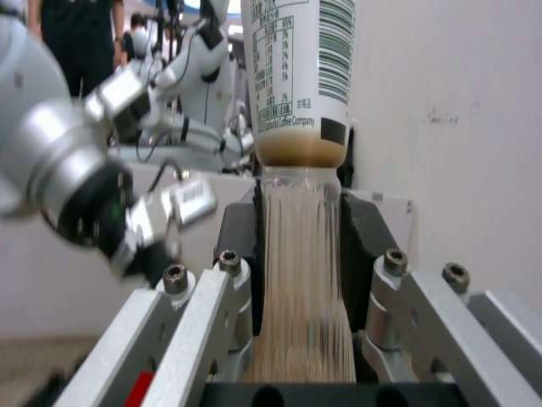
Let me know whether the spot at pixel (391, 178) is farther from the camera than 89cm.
yes
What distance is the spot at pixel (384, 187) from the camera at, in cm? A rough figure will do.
125cm
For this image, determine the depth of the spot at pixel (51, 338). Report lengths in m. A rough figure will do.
0.82m
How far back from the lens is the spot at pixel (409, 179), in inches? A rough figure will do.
44in
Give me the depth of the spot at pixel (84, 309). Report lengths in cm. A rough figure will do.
83cm
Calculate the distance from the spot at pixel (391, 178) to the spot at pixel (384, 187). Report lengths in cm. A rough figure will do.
5cm
